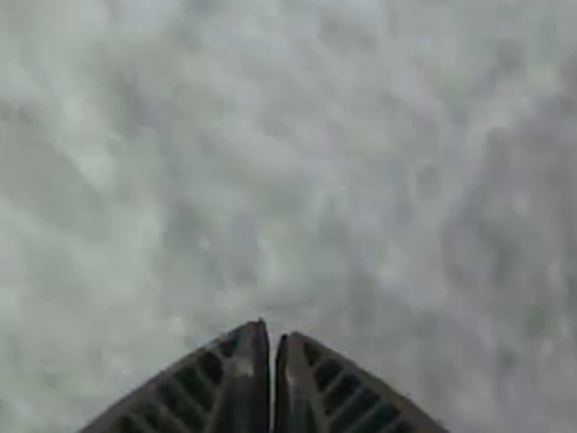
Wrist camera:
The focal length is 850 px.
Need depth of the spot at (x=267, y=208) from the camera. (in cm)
16.2
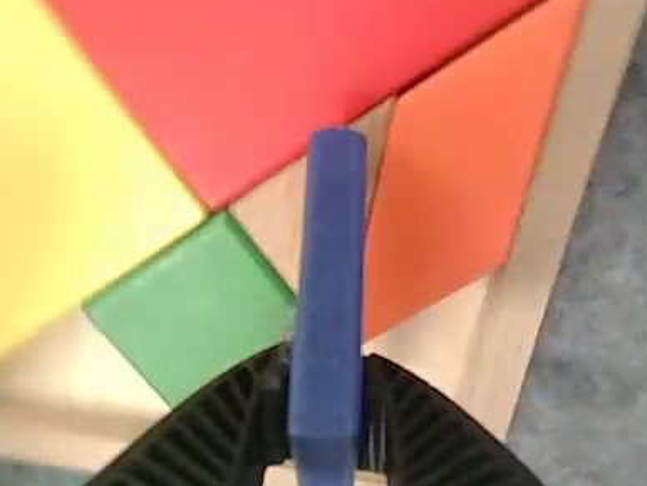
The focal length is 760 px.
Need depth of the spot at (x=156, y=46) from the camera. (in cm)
12.5
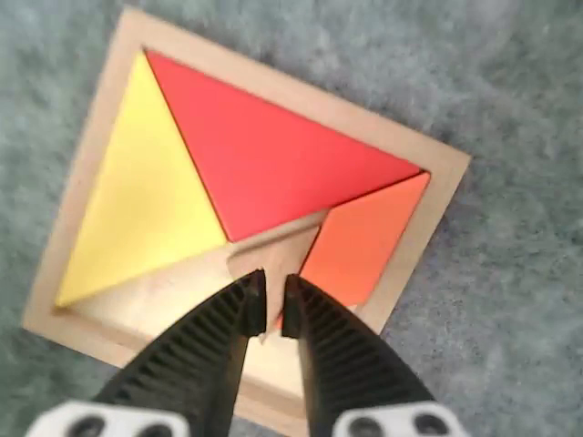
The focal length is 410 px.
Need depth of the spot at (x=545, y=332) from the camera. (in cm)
15.1
